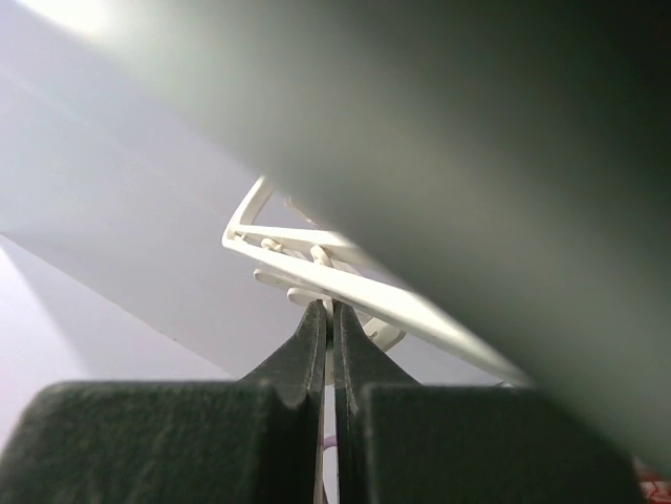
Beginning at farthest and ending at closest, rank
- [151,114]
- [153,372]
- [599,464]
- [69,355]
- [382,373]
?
[153,372] → [69,355] → [151,114] → [382,373] → [599,464]

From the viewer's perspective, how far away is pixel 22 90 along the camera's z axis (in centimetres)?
63.7

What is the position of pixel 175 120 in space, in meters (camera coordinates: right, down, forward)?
(-0.238, -0.203, 0.609)

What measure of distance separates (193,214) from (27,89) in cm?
30.9

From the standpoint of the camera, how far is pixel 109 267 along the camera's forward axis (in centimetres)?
82.7

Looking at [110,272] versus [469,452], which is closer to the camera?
[469,452]

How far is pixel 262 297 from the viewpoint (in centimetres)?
78.8

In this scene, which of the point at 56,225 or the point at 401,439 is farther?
the point at 56,225

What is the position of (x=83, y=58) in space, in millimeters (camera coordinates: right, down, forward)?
(-363, -285, 586)

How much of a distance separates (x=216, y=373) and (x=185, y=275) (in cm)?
26.6

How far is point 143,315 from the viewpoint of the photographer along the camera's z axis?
0.895 metres

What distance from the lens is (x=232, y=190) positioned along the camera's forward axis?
2.161 ft

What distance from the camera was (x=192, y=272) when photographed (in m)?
0.789

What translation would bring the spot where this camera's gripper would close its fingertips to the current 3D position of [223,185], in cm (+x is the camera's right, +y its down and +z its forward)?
(-17.7, -13.3, 50.8)

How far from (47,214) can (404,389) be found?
0.933 m

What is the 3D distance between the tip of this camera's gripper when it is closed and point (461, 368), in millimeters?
666

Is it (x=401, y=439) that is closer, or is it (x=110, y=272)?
(x=401, y=439)

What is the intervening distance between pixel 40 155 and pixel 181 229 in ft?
0.881

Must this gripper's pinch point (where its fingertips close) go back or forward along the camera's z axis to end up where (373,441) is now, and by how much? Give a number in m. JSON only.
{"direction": "back", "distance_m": 0.116}

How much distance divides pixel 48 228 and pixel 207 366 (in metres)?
0.428

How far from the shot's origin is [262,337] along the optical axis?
859mm

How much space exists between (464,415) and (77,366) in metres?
0.927

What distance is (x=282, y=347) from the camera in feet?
0.323

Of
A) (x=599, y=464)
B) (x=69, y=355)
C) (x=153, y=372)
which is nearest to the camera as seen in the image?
(x=599, y=464)

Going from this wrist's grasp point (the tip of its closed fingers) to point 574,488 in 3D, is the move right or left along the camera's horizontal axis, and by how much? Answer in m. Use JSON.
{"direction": "right", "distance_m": 0.018}

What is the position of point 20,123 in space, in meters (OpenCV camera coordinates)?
(-0.520, -0.219, 0.671)

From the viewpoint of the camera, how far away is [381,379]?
7.8cm
